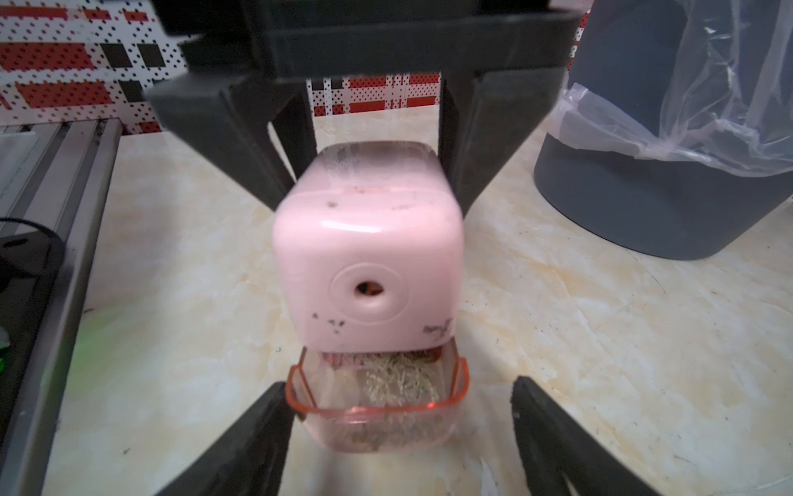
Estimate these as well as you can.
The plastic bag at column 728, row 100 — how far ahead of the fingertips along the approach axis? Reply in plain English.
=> Along the gripper's pointing direction, the plastic bag at column 728, row 100 lies ahead of the fingertips by 0.117 m.
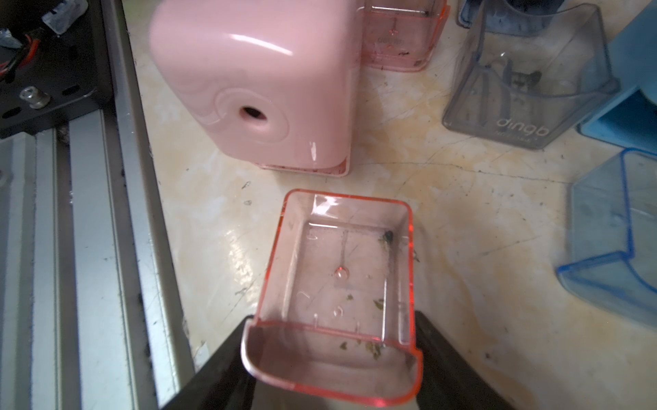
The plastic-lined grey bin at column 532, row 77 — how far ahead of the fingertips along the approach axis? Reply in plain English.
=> Along the gripper's pointing direction, the plastic-lined grey bin at column 532, row 77 lies ahead of the fingertips by 0.099 m.
